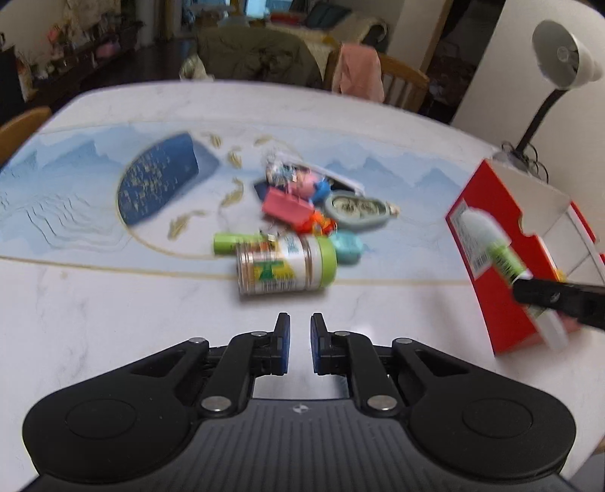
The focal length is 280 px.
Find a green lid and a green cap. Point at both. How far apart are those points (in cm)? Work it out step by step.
Green lid: pixel (326, 248), depth: about 23.1 cm
Green cap: pixel (225, 241), depth: about 25.2 cm
Offset in the image plane: about 8.9 cm
Depth offset = 25.2 - 23.1 = 2.1 cm
Distance = sqrt(offset in the image plane^2 + depth offset^2) = sqrt(8.9^2 + 2.1^2) = 9.1 cm
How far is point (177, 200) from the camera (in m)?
0.29
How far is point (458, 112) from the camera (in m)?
1.02
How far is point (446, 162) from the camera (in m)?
0.47
